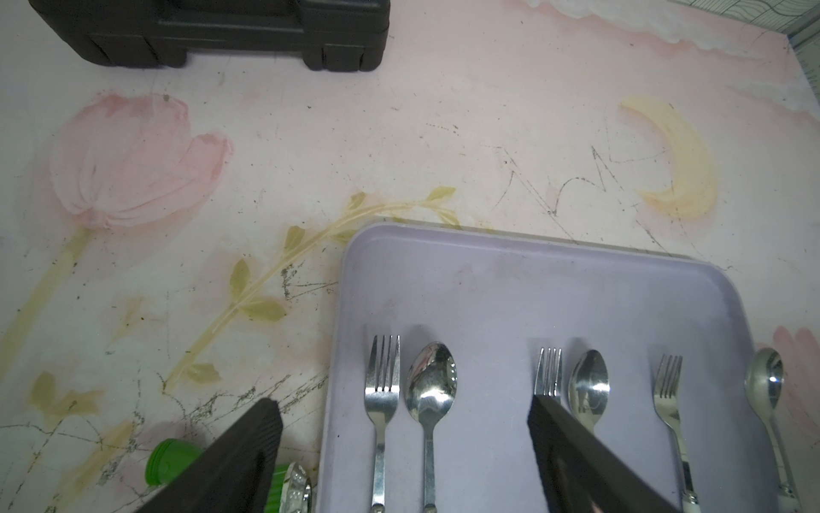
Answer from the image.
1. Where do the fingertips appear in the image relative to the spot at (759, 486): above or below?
Above
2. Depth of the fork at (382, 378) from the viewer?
200 mm
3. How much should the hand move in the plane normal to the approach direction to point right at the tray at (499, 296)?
Right by 79 mm; down by 52 mm
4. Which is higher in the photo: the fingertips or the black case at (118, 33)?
The black case at (118, 33)
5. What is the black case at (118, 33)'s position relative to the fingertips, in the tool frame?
Left by 198 mm; up by 124 mm; forward by 177 mm
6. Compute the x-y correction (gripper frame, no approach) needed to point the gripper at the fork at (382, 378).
Left by 16 mm; down by 76 mm
